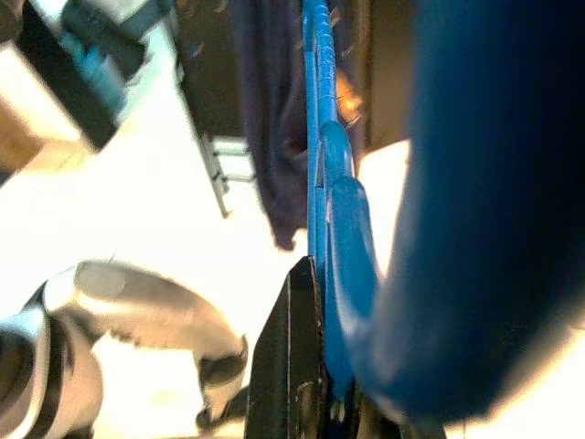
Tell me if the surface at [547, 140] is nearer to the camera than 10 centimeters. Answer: yes
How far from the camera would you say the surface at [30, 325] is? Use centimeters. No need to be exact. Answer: That's 35 centimeters.
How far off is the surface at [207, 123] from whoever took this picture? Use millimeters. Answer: Looks like 1002 millimeters.
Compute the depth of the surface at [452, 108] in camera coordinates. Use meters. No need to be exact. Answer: I'd estimate 0.08 meters.
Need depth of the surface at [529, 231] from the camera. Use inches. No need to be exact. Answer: Estimated at 3 inches.
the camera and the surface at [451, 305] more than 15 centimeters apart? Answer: no
